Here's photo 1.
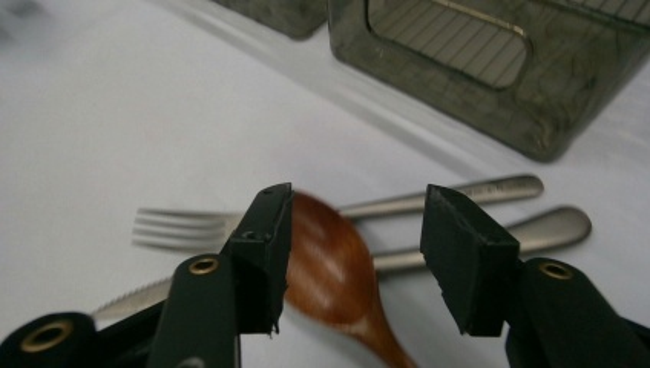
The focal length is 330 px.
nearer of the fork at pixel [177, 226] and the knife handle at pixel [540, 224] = the knife handle
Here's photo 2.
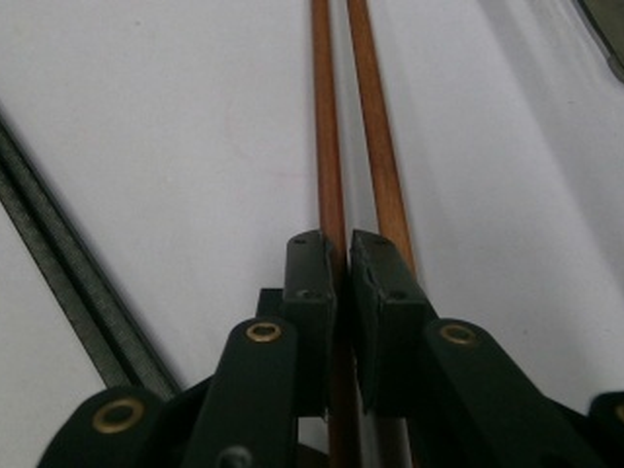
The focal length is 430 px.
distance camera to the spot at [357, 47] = 13.2 cm
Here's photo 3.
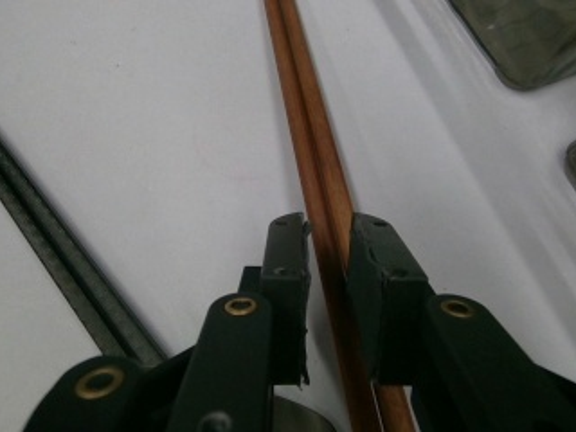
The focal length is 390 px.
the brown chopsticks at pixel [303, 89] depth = 14.5 cm
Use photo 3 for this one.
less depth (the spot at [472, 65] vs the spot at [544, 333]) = the spot at [544, 333]
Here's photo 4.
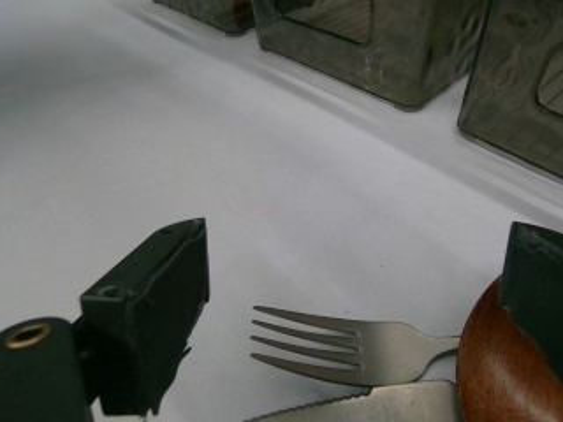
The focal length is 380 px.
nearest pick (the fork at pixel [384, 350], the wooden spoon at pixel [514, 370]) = the wooden spoon
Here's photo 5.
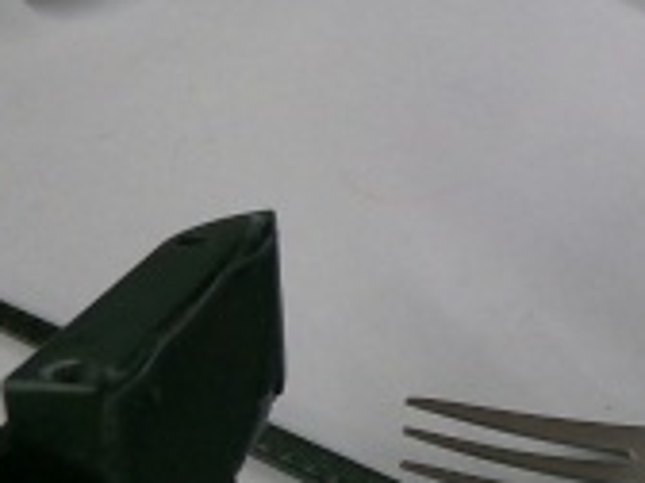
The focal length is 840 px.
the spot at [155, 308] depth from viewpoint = 7.5 cm
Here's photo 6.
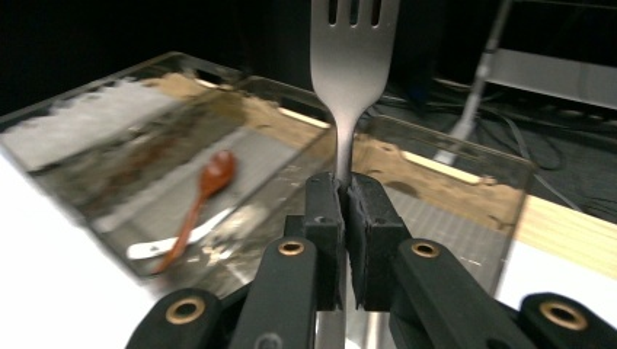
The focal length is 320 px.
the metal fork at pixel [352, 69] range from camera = 9.3 cm
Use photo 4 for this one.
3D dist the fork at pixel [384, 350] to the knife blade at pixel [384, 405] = 1.8 cm
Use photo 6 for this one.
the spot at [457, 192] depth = 32.1 cm
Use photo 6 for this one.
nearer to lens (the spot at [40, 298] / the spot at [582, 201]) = the spot at [40, 298]
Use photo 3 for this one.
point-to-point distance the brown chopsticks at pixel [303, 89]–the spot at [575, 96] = 10.5 cm
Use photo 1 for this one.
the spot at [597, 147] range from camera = 16.7 cm
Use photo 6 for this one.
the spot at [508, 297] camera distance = 25.7 cm
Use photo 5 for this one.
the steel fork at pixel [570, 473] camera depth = 13.6 cm
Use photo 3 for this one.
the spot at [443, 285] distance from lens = 12.5 cm
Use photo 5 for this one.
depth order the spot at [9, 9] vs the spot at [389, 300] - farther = the spot at [9, 9]
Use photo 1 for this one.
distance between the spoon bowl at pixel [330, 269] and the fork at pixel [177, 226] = 9.1 cm
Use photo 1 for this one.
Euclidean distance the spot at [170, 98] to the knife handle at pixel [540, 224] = 23.0 cm
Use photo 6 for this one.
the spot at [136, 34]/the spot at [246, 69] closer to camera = the spot at [136, 34]
